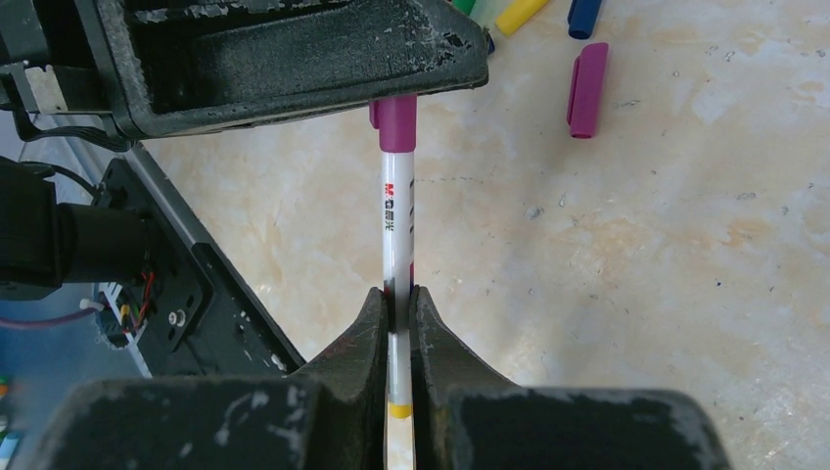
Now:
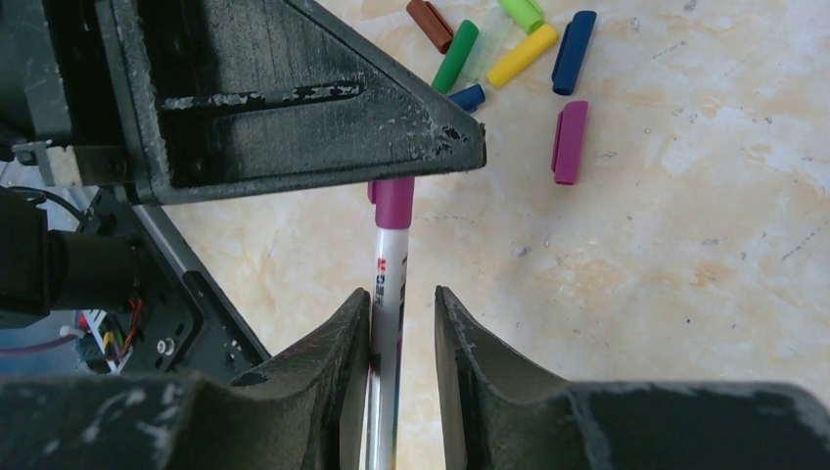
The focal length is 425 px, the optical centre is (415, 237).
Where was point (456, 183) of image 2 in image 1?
[464, 142]
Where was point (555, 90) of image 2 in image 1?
[571, 33]
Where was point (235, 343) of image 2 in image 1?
[244, 314]
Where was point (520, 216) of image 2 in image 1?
[532, 175]
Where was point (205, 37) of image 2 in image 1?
moved
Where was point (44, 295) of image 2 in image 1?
[55, 267]
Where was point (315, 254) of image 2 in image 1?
[320, 222]
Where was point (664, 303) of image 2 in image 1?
[691, 264]
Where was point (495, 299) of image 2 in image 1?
[506, 264]
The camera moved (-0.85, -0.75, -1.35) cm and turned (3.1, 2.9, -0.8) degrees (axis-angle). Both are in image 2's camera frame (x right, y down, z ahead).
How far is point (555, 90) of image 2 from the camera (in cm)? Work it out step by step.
Match in image 1: (571, 33)
Lens distortion: small
With the camera's turn undone = (571, 33) rotated by (-3.1, -2.9, 0.8) degrees = (546, 66)
Parallax in y = 66 - 90 = -24 px
Pixels from centre = 66 - 237 = -171 px
Depth = (focal length * move down - pixels from centre * move ahead) / parallax = (425 * (-0.75) - (-171) * (-1.35)) / (-24) = (-318.75 - 230.85) / (-24) = -549.6 / (-24) = 22.9 cm
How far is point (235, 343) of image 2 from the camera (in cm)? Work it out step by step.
Match in image 1: (244, 314)
Lens distortion: small
With the camera's turn undone = (244, 314) rotated by (-3.1, -2.9, 0.8) degrees = (215, 337)
Parallax in x = 215 - 235 = -20 px
Pixels from centre = 215 - 415 = -200 px
Depth = (focal length * move right - pixels from centre * move ahead) / parallax = (425 * (-0.85) - (-200) * (-1.35)) / (-20) = (-361.25 - 270) / (-20) = -631.25 / (-20) = 31.6 cm
